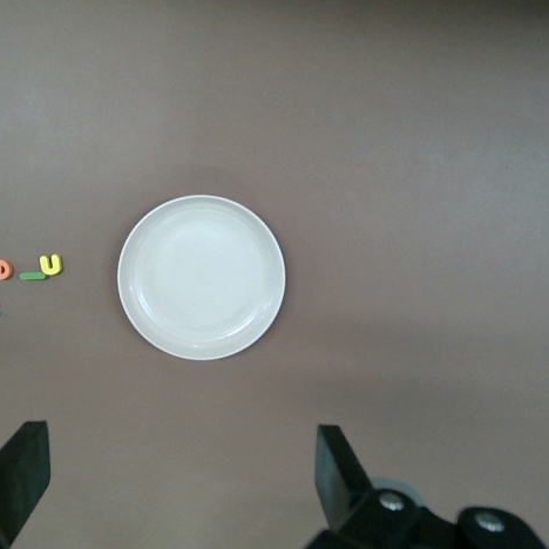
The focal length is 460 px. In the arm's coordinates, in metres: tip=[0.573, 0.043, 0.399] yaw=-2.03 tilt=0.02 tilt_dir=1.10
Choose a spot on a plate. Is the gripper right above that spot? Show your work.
Plate: pixel (202, 273)
Where the gripper would land: (212, 280)
Error right in the image ≈ -0.012 m
Error up in the image ≈ 0.007 m
Image right, in the arm's axes = (cos(yaw), sin(yaw)) = (cos(-2.03), sin(-2.03)) = (-0.443, -0.896)
Image up, in the arm's axes = (-sin(yaw), cos(yaw)) = (0.896, -0.443)
Move = error right × image right + error up × image up = -0.012 × (-0.443, -0.896) + 0.007 × (0.896, -0.443) = (0.012, 0.008) m
Target = tip + move = (0.573, 0.043) + (0.012, 0.008) = (0.585, 0.051) m
Distance to move = √(0.012² + 0.008²) = 0.014 m
Lined up (within 0.02 m)? 0.014 < 0.02, so yes
